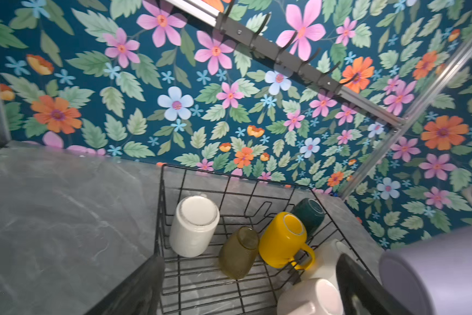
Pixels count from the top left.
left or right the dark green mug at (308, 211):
Right
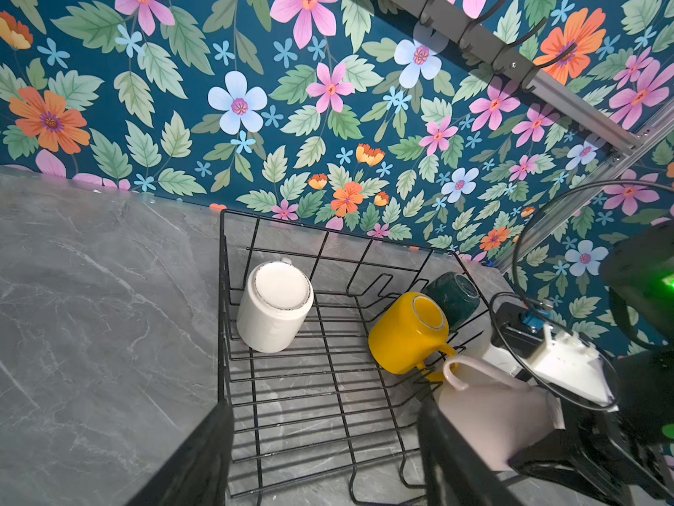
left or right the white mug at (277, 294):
Left
